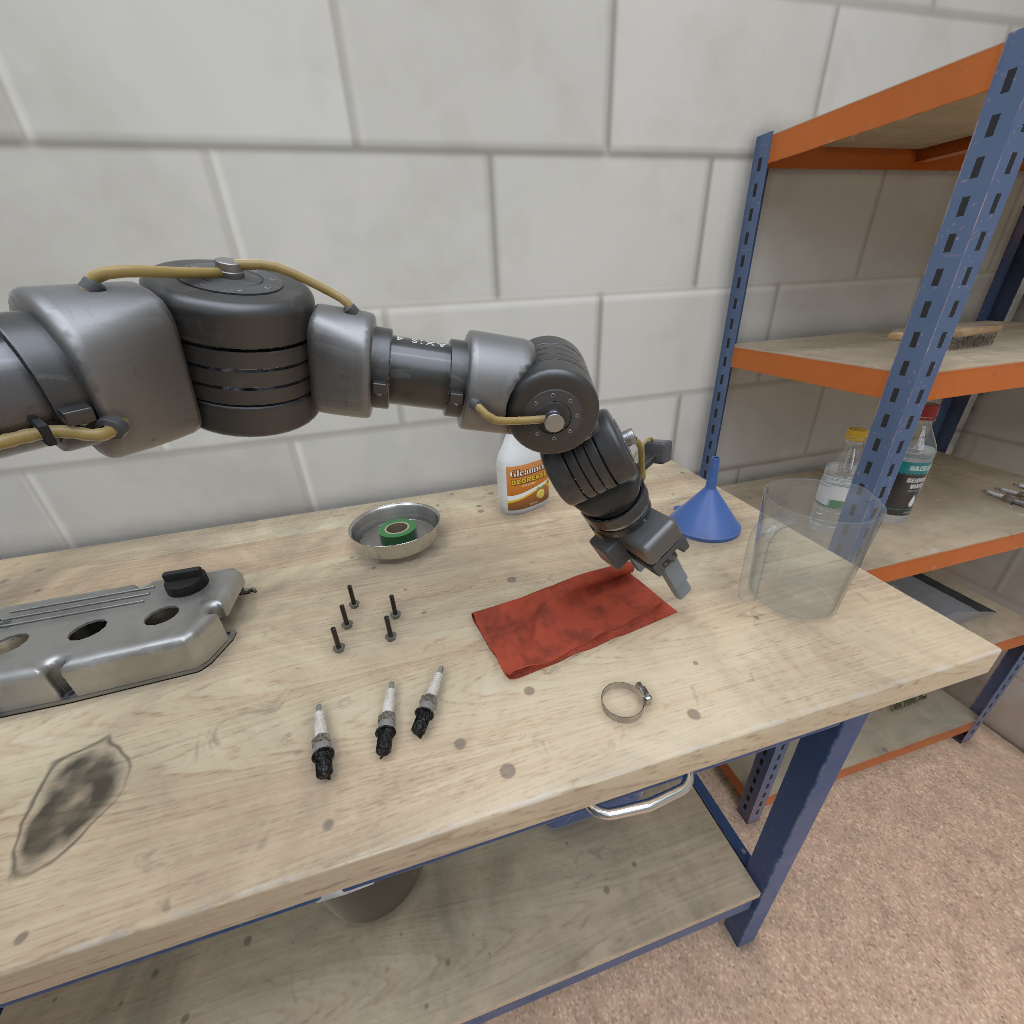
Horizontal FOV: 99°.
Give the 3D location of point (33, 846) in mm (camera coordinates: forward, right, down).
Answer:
(346, -384, 269)

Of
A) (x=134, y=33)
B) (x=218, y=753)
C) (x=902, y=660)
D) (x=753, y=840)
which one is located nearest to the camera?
(x=218, y=753)

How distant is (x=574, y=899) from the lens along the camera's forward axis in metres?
0.817

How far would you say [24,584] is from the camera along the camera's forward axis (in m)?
0.678

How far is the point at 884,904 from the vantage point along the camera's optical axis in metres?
0.978

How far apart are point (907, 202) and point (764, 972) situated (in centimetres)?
164.3

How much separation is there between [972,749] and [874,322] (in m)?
1.288

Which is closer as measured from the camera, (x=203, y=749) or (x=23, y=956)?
(x=23, y=956)

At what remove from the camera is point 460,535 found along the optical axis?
29.59 inches

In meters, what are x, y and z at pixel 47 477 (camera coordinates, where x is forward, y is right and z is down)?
(0.719, -0.775, -0.058)

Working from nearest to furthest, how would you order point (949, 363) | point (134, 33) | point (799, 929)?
point (134, 33), point (949, 363), point (799, 929)

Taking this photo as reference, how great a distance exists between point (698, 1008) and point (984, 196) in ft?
4.623

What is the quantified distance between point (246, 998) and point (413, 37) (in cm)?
151.8

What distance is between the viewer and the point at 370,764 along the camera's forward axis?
0.394 m

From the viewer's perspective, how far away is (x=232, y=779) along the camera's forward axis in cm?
38.7

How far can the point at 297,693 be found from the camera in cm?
46.8

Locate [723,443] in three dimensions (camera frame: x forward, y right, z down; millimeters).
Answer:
(1066, 523, -169)

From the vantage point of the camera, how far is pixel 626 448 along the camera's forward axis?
1.253 feet

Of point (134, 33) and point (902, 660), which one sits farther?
point (134, 33)

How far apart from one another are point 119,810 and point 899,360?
1.040m

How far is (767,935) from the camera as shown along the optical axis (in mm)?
941

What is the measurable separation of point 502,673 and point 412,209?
71.5 centimetres

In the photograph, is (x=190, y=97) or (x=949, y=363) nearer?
(x=190, y=97)
